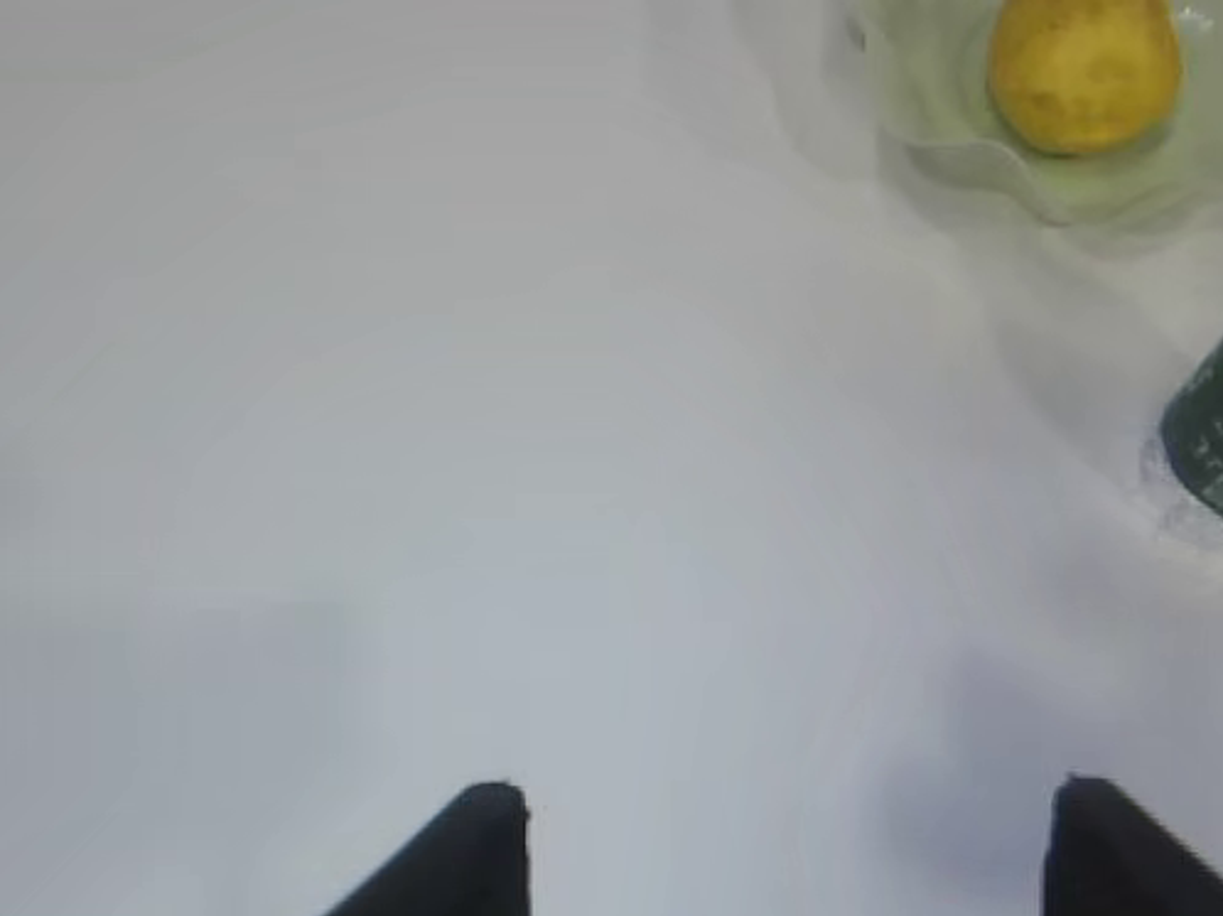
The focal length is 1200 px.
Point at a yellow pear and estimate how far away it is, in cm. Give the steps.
Location: (1086, 72)
Edge pixels: (988, 77), (1180, 77)
Size in pixels = 1180 − 988 = 192 px
Physical size ≈ 6.8 cm
Distance = focal length × physical size / size in pixels = 1200 × 6.8 / 192 = 42.5 cm
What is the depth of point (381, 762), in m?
0.36
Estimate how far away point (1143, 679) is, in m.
0.40
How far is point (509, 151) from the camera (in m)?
0.44
